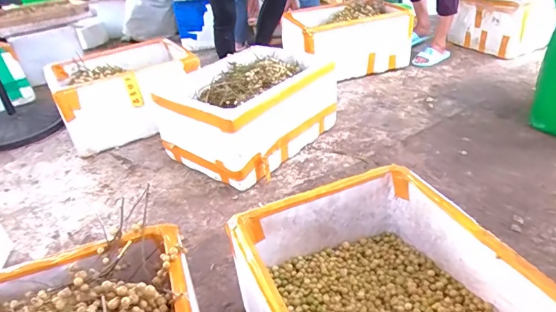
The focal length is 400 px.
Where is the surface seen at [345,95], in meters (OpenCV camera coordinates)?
(0.301, -0.271, 1.790)

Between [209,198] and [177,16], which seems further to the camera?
[177,16]

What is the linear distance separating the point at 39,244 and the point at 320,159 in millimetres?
911

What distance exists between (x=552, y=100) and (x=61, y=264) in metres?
1.567

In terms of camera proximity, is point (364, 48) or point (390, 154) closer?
point (390, 154)

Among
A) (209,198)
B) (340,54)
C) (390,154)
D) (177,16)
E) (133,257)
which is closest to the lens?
(133,257)

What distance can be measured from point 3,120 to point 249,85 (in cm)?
91.6

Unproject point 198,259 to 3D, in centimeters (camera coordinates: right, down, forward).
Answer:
(-21.2, 27.6, 107.1)

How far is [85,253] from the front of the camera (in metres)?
0.752

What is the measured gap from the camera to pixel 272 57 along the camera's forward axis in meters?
1.535

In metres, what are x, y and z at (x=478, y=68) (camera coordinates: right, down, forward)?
(0.952, -0.416, 1.903)

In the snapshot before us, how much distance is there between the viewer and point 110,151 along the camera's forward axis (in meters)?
1.576

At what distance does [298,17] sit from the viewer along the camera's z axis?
2096 mm

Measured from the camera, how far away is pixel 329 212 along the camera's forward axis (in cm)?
89.4

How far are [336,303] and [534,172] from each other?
0.917 m

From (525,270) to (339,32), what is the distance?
1356mm

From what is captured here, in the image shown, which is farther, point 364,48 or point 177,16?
point 177,16

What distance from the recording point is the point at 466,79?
1841mm

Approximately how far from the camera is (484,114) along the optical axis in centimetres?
158.8

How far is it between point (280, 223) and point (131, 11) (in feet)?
6.988

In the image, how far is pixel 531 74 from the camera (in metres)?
1.806

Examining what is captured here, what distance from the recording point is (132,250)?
78.1cm

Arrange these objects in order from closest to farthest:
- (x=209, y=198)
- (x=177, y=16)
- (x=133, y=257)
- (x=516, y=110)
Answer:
(x=133, y=257) < (x=209, y=198) < (x=516, y=110) < (x=177, y=16)
